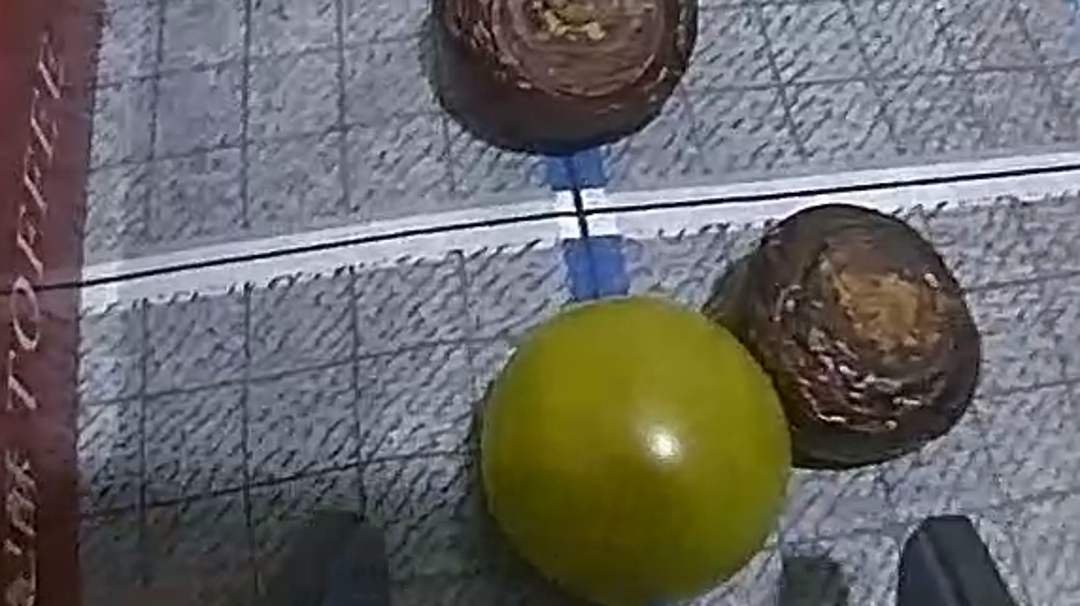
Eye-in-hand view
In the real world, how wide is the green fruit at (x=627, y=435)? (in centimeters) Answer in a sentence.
The real width of the green fruit at (x=627, y=435) is roughly 3.4 cm.
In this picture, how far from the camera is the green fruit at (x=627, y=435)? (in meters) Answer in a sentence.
The green fruit at (x=627, y=435) lies at roughly 0.122 m from the camera.
